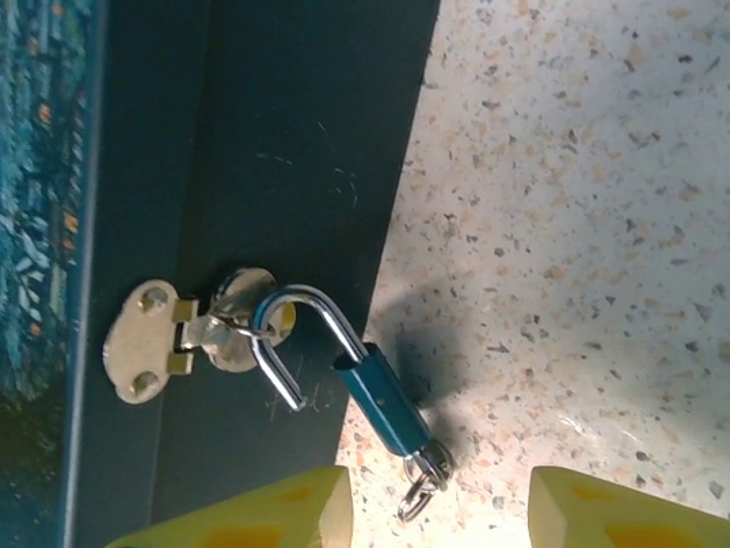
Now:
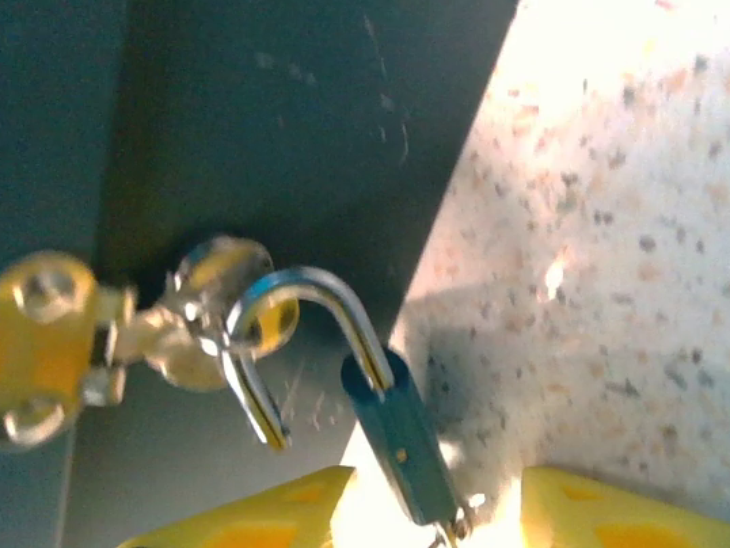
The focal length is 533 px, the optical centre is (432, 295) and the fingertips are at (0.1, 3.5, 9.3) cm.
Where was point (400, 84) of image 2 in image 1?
[346, 159]
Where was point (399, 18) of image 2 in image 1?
[340, 120]
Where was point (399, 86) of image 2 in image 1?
[345, 159]
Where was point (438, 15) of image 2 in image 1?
[365, 116]
